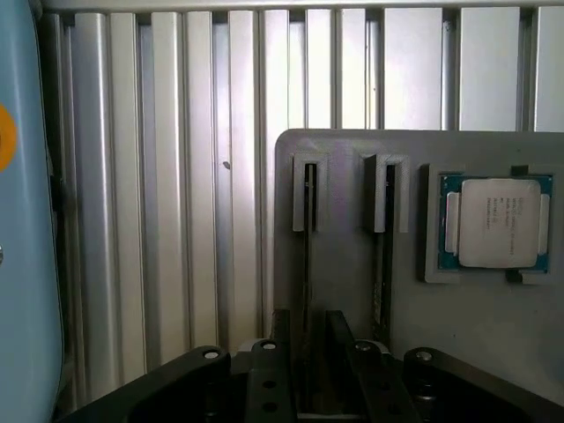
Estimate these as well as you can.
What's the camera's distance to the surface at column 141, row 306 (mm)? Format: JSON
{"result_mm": 189}
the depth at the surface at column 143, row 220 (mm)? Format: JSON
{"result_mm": 189}
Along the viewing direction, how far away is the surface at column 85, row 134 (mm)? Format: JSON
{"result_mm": 186}
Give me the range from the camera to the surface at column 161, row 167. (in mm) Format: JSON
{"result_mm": 186}
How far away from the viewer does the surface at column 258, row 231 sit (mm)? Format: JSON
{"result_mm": 187}
